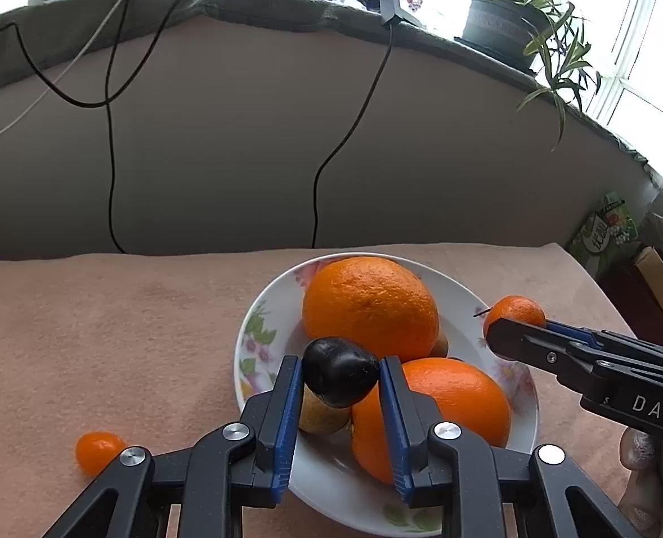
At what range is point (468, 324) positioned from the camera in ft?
0.740

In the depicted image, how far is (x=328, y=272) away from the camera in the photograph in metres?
0.172

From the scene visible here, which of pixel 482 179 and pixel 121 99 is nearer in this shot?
pixel 121 99

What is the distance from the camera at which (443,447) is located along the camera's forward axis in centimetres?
7.1

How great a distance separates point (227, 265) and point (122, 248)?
210 mm

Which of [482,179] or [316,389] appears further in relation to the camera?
[482,179]

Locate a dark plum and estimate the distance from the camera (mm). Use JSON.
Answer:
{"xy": [340, 370], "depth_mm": 109}

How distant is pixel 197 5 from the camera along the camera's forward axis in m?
0.218

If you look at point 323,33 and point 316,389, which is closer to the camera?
point 316,389

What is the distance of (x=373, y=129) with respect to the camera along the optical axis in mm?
371

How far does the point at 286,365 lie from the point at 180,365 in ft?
0.320

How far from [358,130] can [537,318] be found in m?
0.286

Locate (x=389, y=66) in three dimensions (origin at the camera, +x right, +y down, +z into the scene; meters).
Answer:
(0.060, -0.218, 0.324)

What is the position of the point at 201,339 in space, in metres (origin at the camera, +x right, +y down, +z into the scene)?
(-0.077, 0.041, 0.193)

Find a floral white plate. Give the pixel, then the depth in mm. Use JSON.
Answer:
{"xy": [264, 320], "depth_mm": 182}

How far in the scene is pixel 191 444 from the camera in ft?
0.478

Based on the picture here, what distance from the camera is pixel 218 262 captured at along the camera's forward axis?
245 millimetres

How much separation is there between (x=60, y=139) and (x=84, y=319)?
21.6cm

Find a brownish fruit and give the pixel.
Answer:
[320, 412]

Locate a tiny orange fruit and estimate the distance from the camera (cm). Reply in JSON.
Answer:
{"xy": [96, 450], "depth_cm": 11.3}

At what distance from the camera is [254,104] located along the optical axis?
12.19 inches

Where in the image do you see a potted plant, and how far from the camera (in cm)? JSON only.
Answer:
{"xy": [511, 16], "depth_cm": 35.0}
